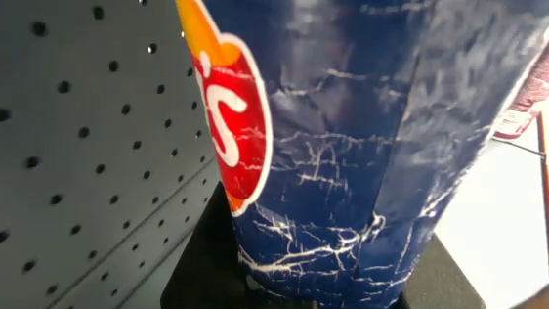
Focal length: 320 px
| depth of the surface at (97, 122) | 14.2 centimeters |
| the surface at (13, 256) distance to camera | 12.7 centimeters |
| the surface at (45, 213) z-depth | 13.3 centimeters |
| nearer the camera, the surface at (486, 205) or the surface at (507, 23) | The surface at (507, 23) |
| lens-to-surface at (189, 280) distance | 7.0 centimeters |
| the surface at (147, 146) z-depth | 17.9 centimeters |
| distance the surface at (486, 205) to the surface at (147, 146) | 35.7 centimeters |
